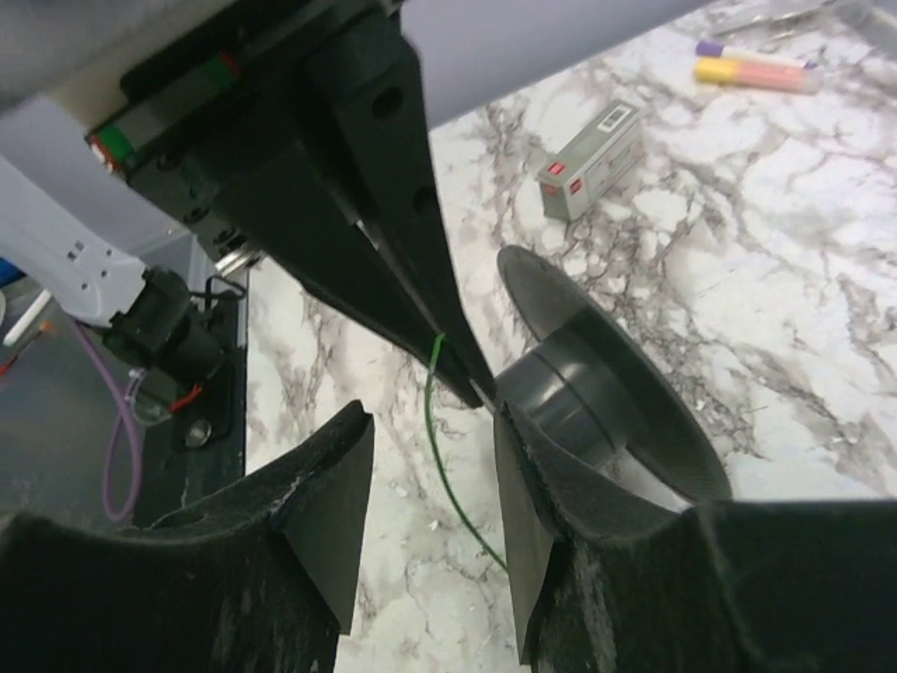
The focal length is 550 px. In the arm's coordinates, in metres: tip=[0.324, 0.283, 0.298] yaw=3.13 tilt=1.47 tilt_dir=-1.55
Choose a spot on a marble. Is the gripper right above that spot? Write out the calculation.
Marble: pixel (743, 251)
Where the gripper would land: (577, 591)
Offset right in the image ≈ 0.175 m
Offset up in the image ≈ 0.252 m
Image right, in the arm's axes = (cos(yaw), sin(yaw)) = (cos(3.13), sin(3.13)) = (-1.000, 0.012)
Image up, in the arm's axes = (-sin(yaw), cos(yaw)) = (-0.012, -1.000)
Move = offset right · image right + offset up · image up = 0.175 · (-1.000, 0.012) + 0.252 · (-0.012, -1.000) = (-0.178, -0.250) m
New position = tip + move = (0.324, 0.283) + (-0.178, -0.250) = (0.146, 0.033) m
Distance to move = √((-0.178)² + (-0.250)²) = 0.307 m
Lined up (within 0.02 m)? 0.307 ≥ 0.02, so no
